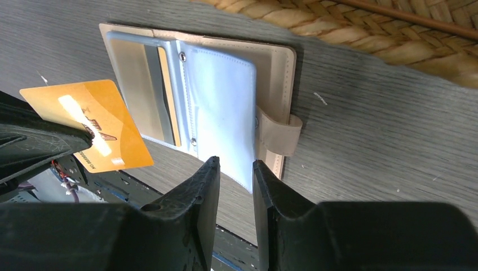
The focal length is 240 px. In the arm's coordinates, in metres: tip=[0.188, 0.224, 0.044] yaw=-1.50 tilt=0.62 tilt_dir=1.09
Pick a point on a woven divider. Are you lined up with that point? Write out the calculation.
Woven divider: pixel (435, 52)
Going straight down, the gripper lands at: (249, 149)
Offset right in the image ≈ 0.072 m
Offset up in the image ≈ 0.081 m
Image right, in the arm's axes = (cos(yaw), sin(yaw)) = (cos(-1.50), sin(-1.50)) = (0.071, -0.997)
Image up, in the arm's axes = (-sin(yaw), cos(yaw)) = (0.997, 0.071)
Move = offset right × image right + offset up × image up = 0.072 × (0.071, -0.997) + 0.081 × (0.997, 0.071) = (0.086, -0.066) m
Target = tip + move = (0.188, 0.224) + (0.086, -0.066) = (0.274, 0.158) m
Length of the move = √(0.086² + (-0.066)²) = 0.108 m
Lined up (within 0.02 m)? 0.108 ≥ 0.02, so no
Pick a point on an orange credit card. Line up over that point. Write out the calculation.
Orange credit card: pixel (83, 105)
Going straight down, the gripper lands at: (249, 149)
Offset right in the image ≈ -0.096 m
Offset up in the image ≈ 0.027 m
Image right, in the arm's axes = (cos(yaw), sin(yaw)) = (cos(-1.50), sin(-1.50)) = (0.071, -0.997)
Image up, in the arm's axes = (-sin(yaw), cos(yaw)) = (0.997, 0.071)
Move = offset right × image right + offset up × image up = -0.096 × (0.071, -0.997) + 0.027 × (0.997, 0.071) = (0.020, 0.098) m
Target = tip + move = (0.188, 0.224) + (0.020, 0.098) = (0.208, 0.322) m
Length of the move = √(0.020² + 0.098²) = 0.100 m
Lined up already (within 0.02 m)? 0.100 ≥ 0.02, so no
